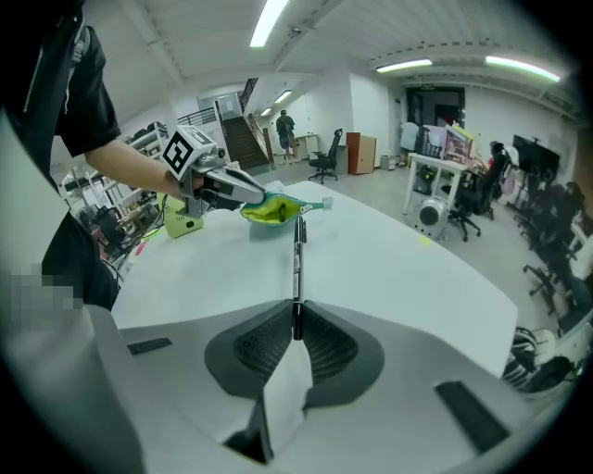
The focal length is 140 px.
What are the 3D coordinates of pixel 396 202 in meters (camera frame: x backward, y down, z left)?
(-1.862, -0.503, -1.501)

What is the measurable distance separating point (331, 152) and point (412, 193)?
1.81 metres

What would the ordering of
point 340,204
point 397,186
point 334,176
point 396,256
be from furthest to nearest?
1. point 334,176
2. point 397,186
3. point 340,204
4. point 396,256

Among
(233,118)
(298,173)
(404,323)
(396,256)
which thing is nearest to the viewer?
(404,323)

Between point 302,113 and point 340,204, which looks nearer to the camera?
point 340,204

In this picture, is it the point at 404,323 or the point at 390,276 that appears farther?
the point at 390,276

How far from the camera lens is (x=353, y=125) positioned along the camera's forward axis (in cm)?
257.6

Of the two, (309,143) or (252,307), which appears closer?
(252,307)

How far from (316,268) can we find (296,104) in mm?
5726

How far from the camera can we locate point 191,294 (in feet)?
0.67

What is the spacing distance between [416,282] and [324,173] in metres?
3.31

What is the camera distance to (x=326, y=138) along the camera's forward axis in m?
3.46

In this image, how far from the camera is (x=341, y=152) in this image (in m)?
2.95

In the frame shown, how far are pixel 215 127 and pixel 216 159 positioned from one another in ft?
22.32

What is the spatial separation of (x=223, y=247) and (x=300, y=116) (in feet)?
17.81

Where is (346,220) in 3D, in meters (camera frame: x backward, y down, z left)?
(-0.316, -0.034, -0.113)

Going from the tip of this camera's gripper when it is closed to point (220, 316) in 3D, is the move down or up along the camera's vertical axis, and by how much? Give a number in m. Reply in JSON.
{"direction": "down", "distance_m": 0.063}

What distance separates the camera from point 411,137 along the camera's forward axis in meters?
3.07

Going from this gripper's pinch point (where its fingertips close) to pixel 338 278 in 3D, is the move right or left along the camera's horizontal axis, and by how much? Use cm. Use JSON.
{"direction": "right", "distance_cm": 6.8}

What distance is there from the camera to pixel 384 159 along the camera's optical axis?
322.0 cm

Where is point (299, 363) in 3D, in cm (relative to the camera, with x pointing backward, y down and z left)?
(-11.8, 13.5, -0.2)

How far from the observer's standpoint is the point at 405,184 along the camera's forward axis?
2.39m

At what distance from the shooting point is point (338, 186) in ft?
8.66

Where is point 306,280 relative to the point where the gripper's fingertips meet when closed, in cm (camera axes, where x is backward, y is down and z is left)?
(-9.9, 1.6, -2.0)

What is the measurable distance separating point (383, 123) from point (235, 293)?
4598 mm

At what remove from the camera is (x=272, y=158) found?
501.6 cm

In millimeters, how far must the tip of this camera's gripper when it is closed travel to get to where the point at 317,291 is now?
93
